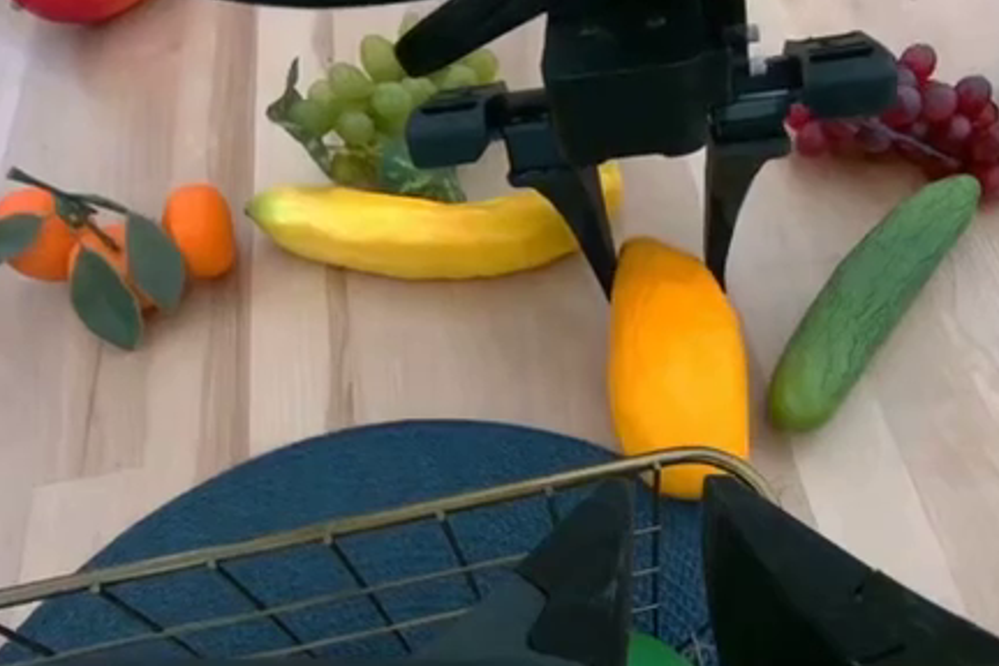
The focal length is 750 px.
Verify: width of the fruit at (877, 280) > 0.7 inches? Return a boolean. True
